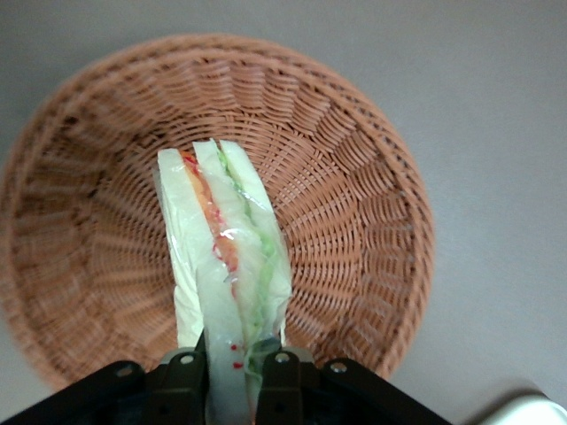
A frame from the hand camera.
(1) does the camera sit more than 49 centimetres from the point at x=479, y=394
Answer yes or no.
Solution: No
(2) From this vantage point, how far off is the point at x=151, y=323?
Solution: 27.7 centimetres
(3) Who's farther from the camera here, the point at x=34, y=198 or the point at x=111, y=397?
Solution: The point at x=34, y=198
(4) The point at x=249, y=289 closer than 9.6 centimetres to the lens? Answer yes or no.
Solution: No
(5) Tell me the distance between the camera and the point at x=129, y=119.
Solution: 23.3 centimetres
